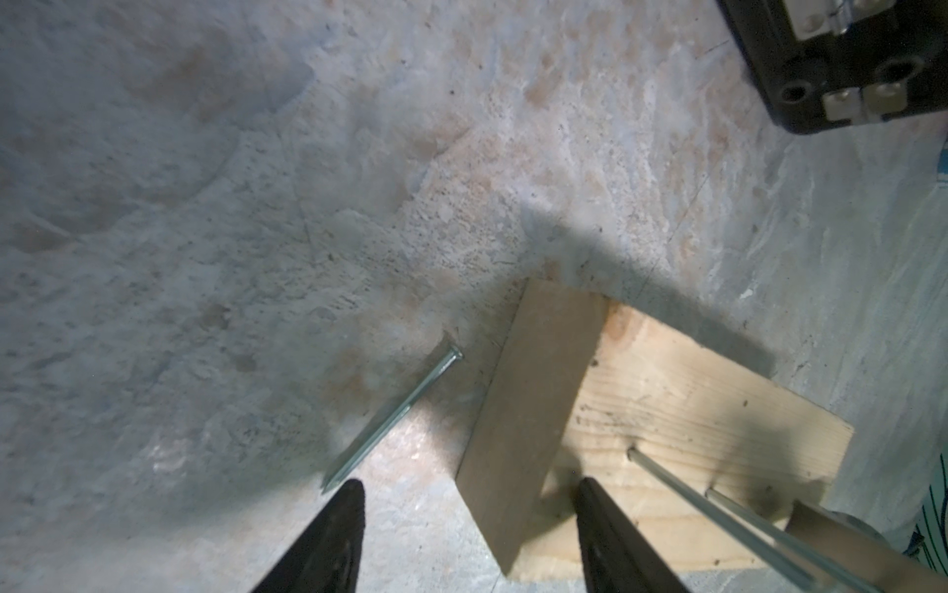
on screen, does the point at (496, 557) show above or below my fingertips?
The point at (496, 557) appears below the fingertips in the picture.

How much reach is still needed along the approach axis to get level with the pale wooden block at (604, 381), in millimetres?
8 millimetres more.

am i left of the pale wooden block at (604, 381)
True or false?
true

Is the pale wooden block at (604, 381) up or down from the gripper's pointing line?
It's up.

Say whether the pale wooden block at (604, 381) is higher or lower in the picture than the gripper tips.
The pale wooden block at (604, 381) is higher in the picture.

